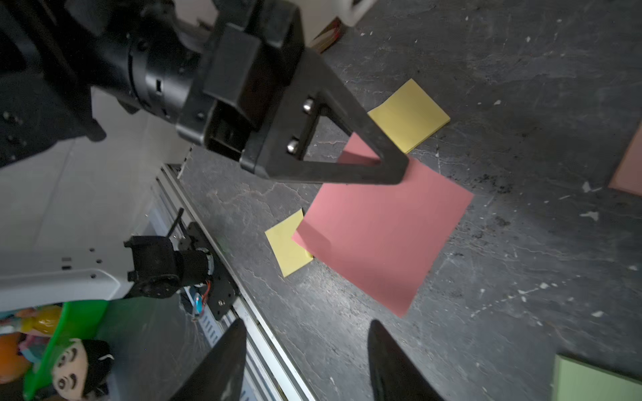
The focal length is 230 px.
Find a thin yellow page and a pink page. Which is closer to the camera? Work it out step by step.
Thin yellow page: at (409, 116), depth ≈ 29.9 cm
Pink page: at (378, 231), depth ≈ 13.2 cm
Comparison: 13.2 < 29.9
Answer: pink page
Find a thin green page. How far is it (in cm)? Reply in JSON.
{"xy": [573, 389], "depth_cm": 19.3}
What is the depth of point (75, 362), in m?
0.529
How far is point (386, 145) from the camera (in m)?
0.124
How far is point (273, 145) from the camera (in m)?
0.115
